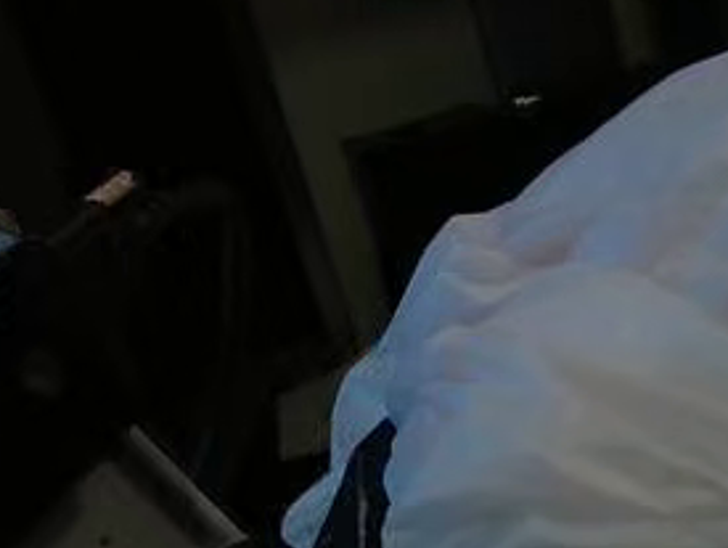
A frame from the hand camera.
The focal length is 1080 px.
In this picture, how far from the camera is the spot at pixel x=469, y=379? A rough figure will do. Depth: 8 centimetres.
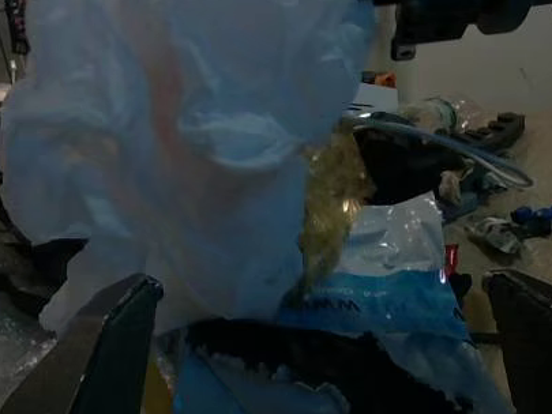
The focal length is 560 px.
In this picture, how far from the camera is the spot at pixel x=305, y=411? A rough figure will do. Depth: 25 centimetres.
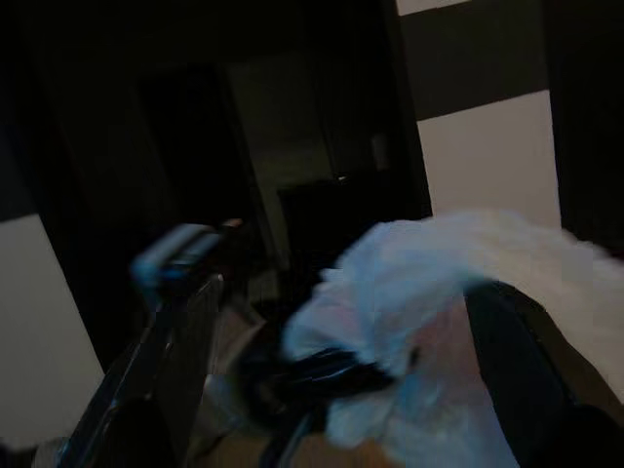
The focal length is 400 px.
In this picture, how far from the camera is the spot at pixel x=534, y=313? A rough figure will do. Depth: 8 centimetres.
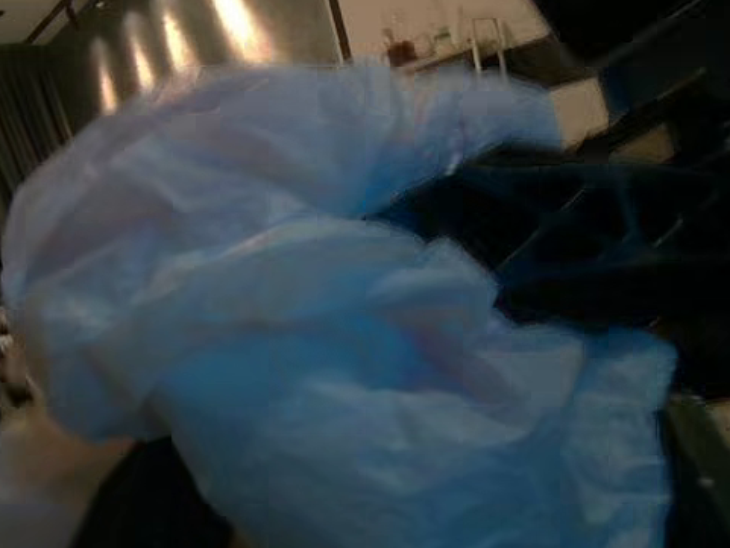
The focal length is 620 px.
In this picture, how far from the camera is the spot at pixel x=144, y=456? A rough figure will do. Depth: 6 centimetres.
